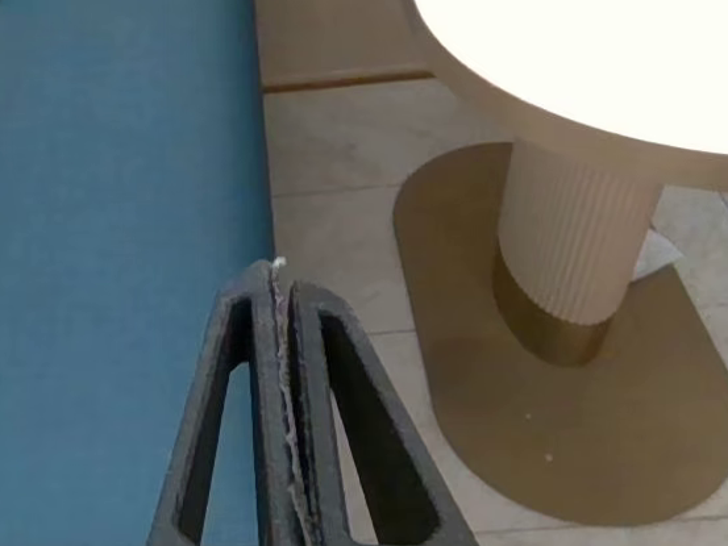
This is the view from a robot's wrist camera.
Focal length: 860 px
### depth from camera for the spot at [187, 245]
Looks like 29.8 inches.

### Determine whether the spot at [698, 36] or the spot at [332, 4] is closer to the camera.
I'd say the spot at [698, 36].

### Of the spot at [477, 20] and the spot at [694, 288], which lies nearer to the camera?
The closer one is the spot at [477, 20].

